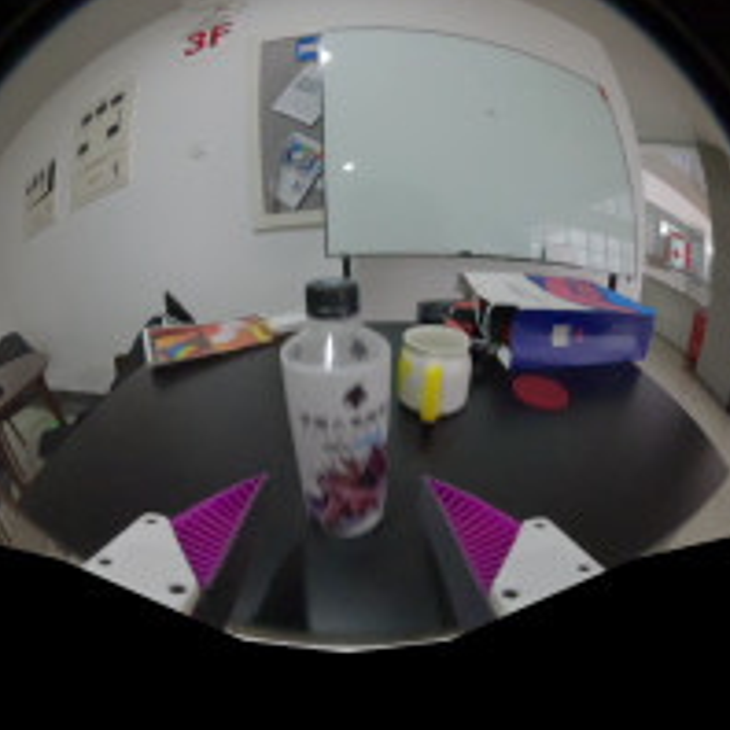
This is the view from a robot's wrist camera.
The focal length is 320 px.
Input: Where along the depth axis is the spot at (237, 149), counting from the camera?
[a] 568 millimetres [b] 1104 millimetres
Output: b
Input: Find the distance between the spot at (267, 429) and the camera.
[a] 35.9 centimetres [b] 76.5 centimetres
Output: a
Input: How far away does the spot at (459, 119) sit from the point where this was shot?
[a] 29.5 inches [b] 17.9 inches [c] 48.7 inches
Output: a
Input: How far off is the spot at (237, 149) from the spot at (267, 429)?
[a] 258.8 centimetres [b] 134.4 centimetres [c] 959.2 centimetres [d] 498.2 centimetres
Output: b
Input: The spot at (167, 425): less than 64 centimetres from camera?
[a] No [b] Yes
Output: b
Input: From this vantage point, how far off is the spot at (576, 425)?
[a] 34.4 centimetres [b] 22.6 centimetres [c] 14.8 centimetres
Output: a
